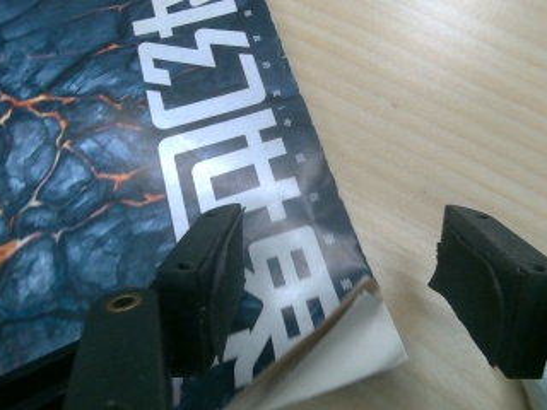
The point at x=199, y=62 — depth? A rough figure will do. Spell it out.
fifteen centimetres
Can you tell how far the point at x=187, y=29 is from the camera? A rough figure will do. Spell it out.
fifteen centimetres
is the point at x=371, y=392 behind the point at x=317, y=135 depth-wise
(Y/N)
N
